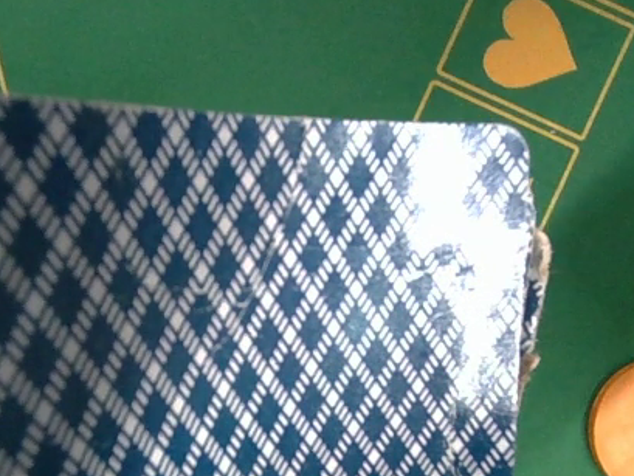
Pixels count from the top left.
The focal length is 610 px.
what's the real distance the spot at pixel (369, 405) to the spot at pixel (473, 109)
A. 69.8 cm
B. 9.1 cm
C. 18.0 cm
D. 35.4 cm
C. 18.0 cm
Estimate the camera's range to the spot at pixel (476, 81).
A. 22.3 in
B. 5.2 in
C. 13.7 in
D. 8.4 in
D. 8.4 in
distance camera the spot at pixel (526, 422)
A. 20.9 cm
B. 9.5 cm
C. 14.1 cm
A. 20.9 cm
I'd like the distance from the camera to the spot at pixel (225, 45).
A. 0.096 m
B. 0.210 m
B. 0.210 m
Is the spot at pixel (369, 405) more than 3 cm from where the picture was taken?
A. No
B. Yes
B. Yes
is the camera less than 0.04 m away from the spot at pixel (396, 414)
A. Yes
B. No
B. No
